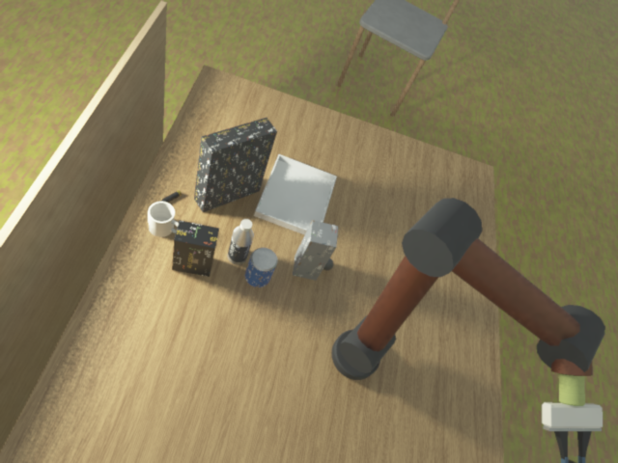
Please report the distance between the lens and the mug at pixel column 161, row 215. Answer in metres. Leave out the unit. Answer: 1.43
In this image, is the spot at pixel column 327, row 204 over 0.8 m away from the camera? Answer: yes
How far away does the box at pixel column 233, row 163 sit from the point where this was shot? Answer in metres. Leave out the unit. Answer: 1.35
The spot at pixel column 151, row 377 is it farther from camera than the spot at pixel column 227, row 177? Answer: no
